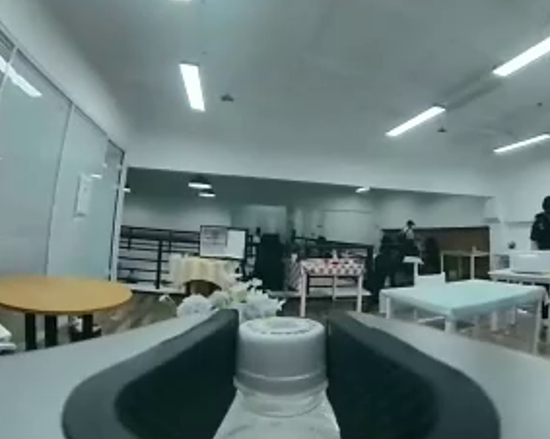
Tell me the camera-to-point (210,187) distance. 5.75 m.
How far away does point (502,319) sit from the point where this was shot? Its depth is about 3.31 m.
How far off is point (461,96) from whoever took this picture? Approximately 4.25 m.
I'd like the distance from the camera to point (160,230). Looks like 5.64 m.
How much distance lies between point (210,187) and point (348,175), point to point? They're about 2.71 m apart.
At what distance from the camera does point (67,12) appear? The depth is 2.53 m.
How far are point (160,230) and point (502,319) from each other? Roughly 5.82 m in a straight line.
